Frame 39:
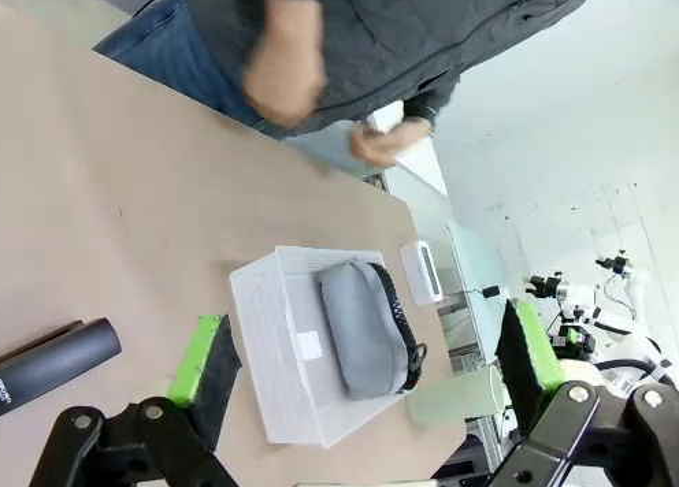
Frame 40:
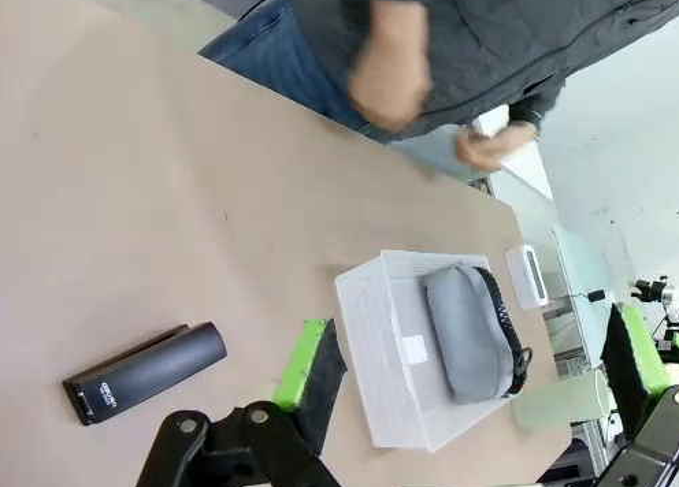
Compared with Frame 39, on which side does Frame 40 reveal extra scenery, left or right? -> left
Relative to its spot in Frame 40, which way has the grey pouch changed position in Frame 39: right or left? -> left
